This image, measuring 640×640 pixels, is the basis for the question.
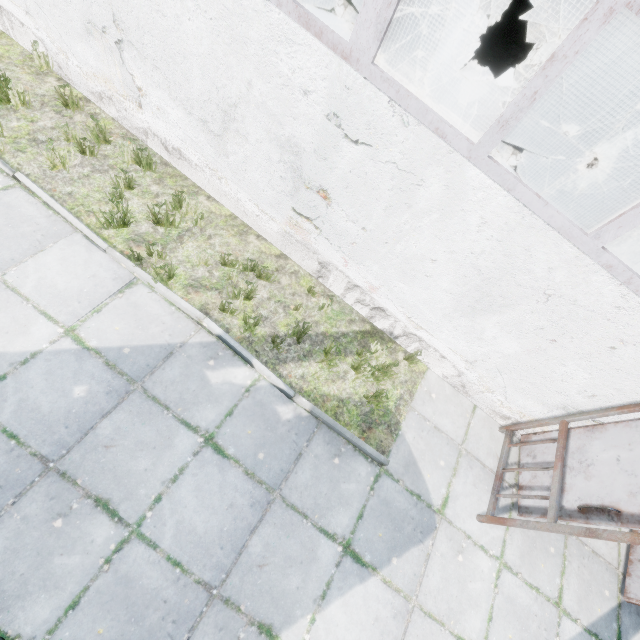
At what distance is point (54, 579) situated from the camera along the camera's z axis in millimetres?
2779

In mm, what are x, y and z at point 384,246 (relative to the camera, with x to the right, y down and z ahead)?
(809, -921, 4012)

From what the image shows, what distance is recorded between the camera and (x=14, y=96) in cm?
452

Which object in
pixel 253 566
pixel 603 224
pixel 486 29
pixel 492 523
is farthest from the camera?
pixel 486 29

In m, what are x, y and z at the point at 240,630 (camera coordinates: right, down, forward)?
(-0.76, 2.96, 3.05)

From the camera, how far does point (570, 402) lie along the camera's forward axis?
4.13m

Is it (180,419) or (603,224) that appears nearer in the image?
(603,224)

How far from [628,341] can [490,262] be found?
154cm

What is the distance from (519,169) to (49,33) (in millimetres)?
10700

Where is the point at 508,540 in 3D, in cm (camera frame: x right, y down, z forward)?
(258, 302, 438)

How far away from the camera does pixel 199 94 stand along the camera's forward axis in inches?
155

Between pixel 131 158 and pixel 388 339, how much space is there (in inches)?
189

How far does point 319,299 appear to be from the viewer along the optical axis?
16.4ft

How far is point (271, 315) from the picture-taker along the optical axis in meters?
4.59

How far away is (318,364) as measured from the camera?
4520 millimetres

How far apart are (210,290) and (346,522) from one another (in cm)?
341

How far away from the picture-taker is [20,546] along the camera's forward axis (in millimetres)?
2793

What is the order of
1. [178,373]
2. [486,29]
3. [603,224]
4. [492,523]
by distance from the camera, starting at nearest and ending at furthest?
[603,224], [178,373], [492,523], [486,29]

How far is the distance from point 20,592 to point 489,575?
498 cm

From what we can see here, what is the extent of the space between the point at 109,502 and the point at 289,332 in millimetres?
2697

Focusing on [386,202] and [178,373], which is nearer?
[386,202]

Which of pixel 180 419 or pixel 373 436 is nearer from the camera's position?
pixel 180 419

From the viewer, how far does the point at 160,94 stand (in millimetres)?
4266
